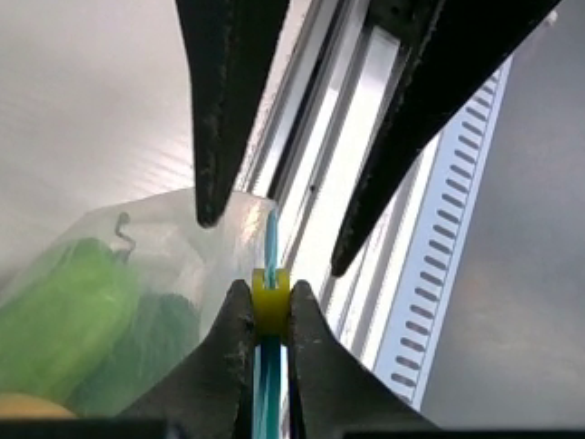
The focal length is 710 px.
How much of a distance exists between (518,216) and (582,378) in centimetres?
12.2

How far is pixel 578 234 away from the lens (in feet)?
1.71

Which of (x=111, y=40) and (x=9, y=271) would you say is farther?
(x=111, y=40)

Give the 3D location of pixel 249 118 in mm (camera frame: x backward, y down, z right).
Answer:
(-154, -22, -9)

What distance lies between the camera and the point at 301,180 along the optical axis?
432mm

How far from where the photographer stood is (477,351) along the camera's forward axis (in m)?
0.47

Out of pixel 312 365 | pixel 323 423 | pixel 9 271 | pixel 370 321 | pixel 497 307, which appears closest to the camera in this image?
pixel 323 423

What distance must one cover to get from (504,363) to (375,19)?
245 mm

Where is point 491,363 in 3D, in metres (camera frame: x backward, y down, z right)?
(-0.468, 0.095, 0.131)

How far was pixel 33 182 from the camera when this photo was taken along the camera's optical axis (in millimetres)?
363

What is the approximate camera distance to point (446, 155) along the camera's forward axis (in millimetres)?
480

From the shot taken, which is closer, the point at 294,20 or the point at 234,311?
the point at 234,311

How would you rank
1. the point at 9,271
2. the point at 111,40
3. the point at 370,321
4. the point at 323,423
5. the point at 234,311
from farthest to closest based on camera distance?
the point at 370,321 → the point at 111,40 → the point at 9,271 → the point at 234,311 → the point at 323,423

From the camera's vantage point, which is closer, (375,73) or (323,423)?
(323,423)

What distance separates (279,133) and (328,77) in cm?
5.4

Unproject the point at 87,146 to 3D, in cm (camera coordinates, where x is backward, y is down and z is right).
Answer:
(-37.8, -3.9, -11.0)

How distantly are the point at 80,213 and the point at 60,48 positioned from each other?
0.09 metres

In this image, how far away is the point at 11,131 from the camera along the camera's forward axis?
0.36m

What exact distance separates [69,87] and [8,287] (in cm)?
11.1

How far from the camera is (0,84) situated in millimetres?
363

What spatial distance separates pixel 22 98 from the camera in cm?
36.6

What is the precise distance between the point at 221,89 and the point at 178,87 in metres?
0.28

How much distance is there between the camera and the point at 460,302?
46.5 cm
